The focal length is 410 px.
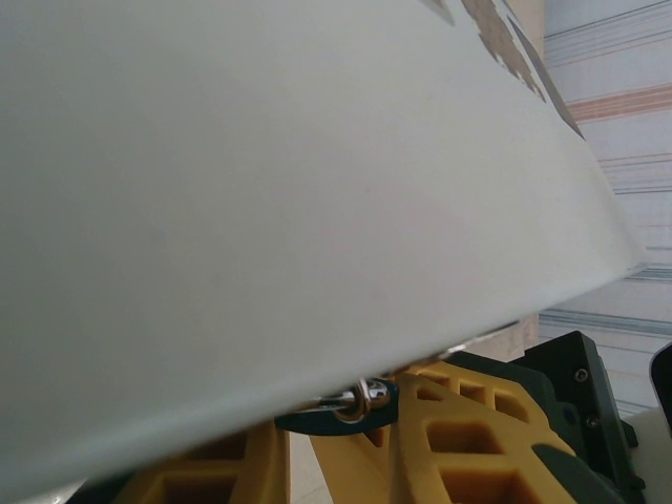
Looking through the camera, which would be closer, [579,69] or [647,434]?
[647,434]

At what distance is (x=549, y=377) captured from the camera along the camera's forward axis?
0.146m

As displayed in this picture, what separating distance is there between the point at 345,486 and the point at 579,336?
0.097m

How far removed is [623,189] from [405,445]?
2.062 feet

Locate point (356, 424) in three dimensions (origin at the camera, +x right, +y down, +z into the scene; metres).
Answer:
(0.004, 0.031, 0.072)

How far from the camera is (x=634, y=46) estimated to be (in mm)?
537

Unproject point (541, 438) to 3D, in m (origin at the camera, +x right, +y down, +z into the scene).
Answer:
(0.033, 0.030, 0.065)

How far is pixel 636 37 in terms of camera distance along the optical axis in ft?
1.757

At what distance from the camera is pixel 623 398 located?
0.556 metres

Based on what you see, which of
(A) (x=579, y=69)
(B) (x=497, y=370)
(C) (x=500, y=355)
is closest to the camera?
(B) (x=497, y=370)

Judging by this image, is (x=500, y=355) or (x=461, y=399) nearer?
(x=461, y=399)

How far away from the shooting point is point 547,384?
0.124m

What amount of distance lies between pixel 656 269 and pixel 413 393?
1.987ft

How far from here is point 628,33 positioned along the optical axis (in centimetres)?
54.1

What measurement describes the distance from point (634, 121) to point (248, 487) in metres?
0.668

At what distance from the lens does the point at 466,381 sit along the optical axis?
11.6 cm

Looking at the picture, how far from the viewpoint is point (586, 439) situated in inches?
4.80
